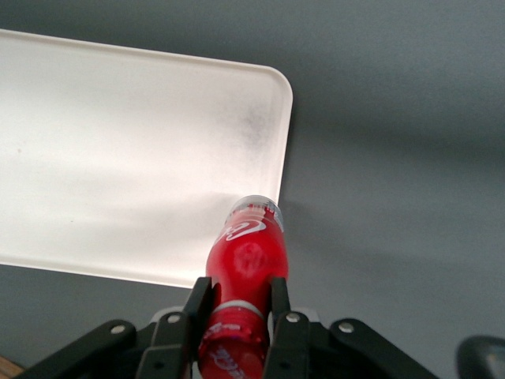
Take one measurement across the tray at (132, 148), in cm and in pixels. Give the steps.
Physical span ≈ 27.1 cm
Edges: (119, 278), (148, 50)
Span in the image = sqrt((148 - 119)^2 + (278 - 50)^2) = 230 px
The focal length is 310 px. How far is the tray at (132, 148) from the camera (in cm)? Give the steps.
Depth = focal length * physical span / span in the image = 310 * 27.1 / 230 = 36.5 cm
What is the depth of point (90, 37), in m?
0.34
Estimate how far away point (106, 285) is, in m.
0.38
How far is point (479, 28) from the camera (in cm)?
34.0
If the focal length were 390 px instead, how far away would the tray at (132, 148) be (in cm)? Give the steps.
Depth = focal length * physical span / span in the image = 390 * 27.1 / 230 = 46.0 cm
